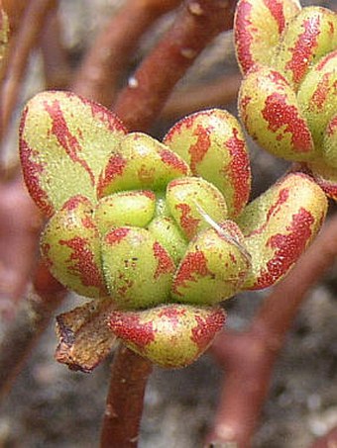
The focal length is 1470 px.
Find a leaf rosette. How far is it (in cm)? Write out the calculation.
Location: (154, 225)
Edges: (23, 166), (279, 279)
Span in the image = sqrt((279 - 23)^2 + (279 - 166)^2) = 280 px
Real span ≈ 2.2 cm
Depth = focal length * real span / span in the image = 1470 * 2.2 / 280 = 11.6 cm
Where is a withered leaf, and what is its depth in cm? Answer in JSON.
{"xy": [85, 335], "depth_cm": 11.7}
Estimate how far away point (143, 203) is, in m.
0.113
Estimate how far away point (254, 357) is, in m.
0.165
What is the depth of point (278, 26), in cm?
12.4
